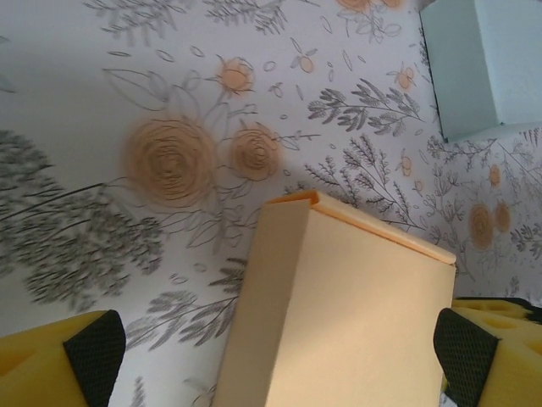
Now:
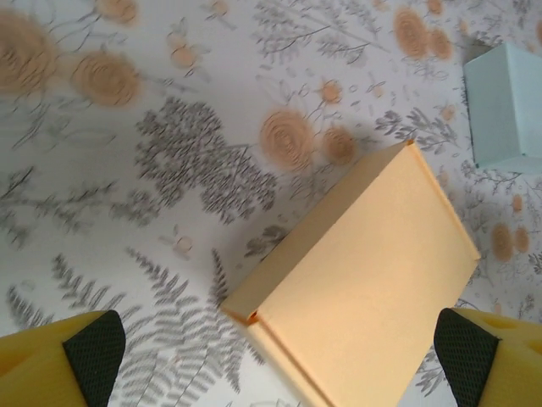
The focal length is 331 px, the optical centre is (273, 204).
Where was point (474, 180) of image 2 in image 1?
[444, 158]
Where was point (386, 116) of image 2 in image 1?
[323, 97]
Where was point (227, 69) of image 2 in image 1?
[46, 67]
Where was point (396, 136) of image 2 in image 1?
[340, 122]
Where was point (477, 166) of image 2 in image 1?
[446, 141]
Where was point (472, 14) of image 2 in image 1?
out of view
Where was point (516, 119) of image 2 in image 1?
[489, 78]
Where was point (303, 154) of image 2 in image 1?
[201, 177]
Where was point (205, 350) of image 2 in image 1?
out of view
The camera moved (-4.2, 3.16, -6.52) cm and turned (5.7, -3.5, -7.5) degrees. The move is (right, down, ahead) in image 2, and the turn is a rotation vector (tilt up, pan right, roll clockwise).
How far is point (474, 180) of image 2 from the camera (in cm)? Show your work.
Same point in image 1: (444, 158)
Lens distortion: small
Corrected for the turn = (444, 158) rotated by (-5.7, 3.5, 7.5) degrees = (472, 215)
Parallax in y = 215 − 180 = 35 px
Pixels from centre = 215 − 204 = 11 px
Depth = (focal length × move down − pixels from centre × move ahead) ÷ parallax = (331 × 3.16 − 11 × (-6.52)) ÷ 35 = (1045.96 − (-71.72)) ÷ 35 = 1117.68 ÷ 35 = 31.9 cm
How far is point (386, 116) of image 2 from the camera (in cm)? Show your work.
Same point in image 1: (323, 97)
Lens distortion: small
Corrected for the turn = (323, 97) rotated by (-5.7, 3.5, 7.5) degrees = (354, 140)
Parallax in x = 354 − 386 = -32 px
Pixels from centre = 354 − 273 = 81 px
Depth = (focal length × move right − pixels from centre × move ahead) ÷ parallax = (331 × (-4.2) − 81 × (-6.52)) ÷ (-32) = (-1390.2 − (-528.12)) ÷ (-32) = -862.08 ÷ (-32) = 26.9 cm
